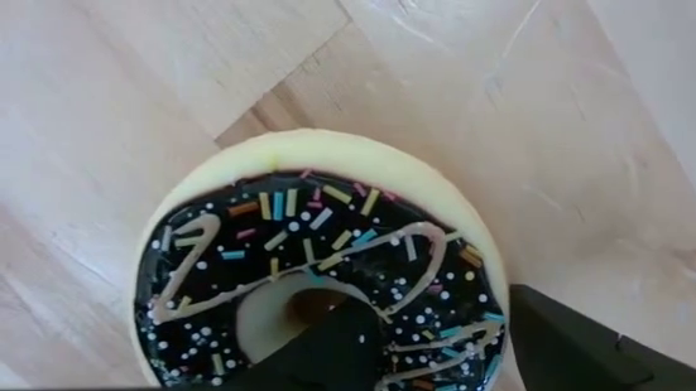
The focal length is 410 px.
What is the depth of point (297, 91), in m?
0.094
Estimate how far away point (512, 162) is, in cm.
10.0
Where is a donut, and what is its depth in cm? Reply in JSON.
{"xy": [312, 210], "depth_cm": 7.5}
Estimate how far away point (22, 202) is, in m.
0.100
